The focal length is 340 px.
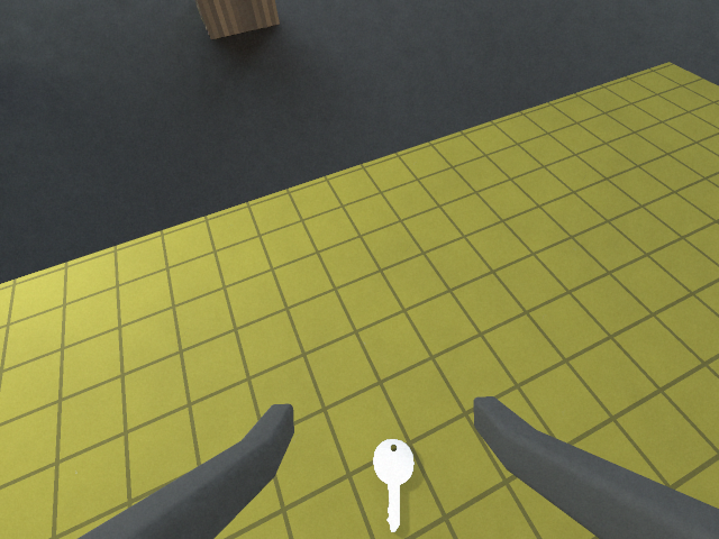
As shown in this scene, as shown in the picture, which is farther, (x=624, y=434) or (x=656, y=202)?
(x=656, y=202)

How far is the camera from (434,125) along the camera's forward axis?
1.558m

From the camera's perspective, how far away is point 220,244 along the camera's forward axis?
296 millimetres

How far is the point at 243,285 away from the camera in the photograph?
10.68 inches

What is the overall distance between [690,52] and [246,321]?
8.941ft

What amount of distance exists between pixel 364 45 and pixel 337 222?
84.44 inches

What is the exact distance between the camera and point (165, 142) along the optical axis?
5.139 feet

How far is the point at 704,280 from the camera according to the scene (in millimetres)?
258

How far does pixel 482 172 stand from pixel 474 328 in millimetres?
169

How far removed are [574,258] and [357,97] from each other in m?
1.686

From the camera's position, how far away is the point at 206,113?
1.681 metres

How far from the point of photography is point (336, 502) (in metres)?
0.190

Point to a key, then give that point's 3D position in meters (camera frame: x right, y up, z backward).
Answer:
[393, 473], at (0.020, -0.116, -0.193)

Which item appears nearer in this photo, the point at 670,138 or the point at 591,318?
the point at 591,318

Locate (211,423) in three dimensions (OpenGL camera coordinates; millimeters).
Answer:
(-94, -98, -215)

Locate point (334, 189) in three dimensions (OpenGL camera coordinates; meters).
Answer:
(-0.024, 0.078, -0.328)

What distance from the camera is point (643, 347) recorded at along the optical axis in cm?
23.1

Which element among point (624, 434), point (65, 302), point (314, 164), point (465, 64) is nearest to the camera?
point (624, 434)
